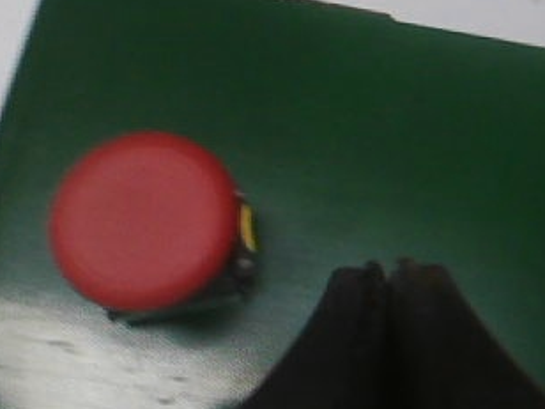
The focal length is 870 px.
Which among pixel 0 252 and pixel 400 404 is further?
pixel 0 252

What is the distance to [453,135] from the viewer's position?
0.265m

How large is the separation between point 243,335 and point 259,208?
3.7 centimetres

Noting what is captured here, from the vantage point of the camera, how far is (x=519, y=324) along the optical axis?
0.252 metres

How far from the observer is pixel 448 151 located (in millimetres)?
264

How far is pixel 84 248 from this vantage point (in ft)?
0.678

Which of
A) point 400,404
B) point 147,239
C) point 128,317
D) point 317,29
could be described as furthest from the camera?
point 317,29

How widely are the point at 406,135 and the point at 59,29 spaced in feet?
0.365

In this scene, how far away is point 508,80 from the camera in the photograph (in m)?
0.268

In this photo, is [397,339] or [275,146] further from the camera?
[275,146]

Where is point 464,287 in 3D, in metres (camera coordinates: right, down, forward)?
(0.057, 0.025, 0.255)

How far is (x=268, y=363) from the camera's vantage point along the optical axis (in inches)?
9.91

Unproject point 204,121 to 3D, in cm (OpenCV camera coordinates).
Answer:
(-2.1, -2.5, 26.7)

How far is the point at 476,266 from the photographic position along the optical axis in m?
0.256

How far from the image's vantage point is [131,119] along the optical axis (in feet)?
0.879

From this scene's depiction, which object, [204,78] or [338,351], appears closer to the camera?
[338,351]

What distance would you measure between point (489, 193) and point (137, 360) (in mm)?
113

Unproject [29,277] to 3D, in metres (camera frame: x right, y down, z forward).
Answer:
(-0.067, 0.020, 0.259)

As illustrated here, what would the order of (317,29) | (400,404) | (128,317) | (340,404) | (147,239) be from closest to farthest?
(340,404), (400,404), (147,239), (128,317), (317,29)

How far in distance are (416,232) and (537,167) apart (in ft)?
0.143

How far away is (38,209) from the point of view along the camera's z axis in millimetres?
263

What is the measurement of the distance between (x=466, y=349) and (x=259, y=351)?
16.3cm

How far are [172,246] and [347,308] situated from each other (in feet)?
0.340
